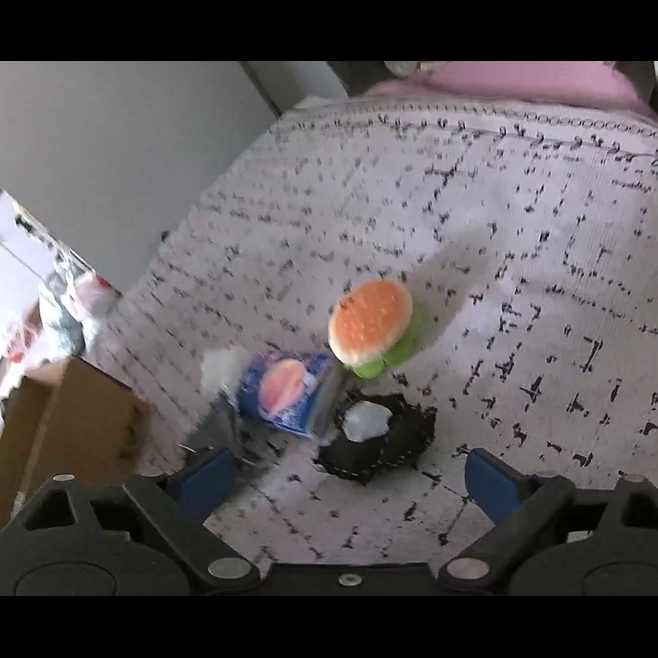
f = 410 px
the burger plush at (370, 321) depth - 0.23 meters
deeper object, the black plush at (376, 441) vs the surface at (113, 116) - the surface at (113, 116)
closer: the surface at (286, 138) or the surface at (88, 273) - the surface at (286, 138)
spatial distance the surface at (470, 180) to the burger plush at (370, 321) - 0.15 meters
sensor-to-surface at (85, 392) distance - 0.28 meters
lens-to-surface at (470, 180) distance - 0.29 meters
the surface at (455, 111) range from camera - 0.34 meters
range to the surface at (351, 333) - 0.23 meters
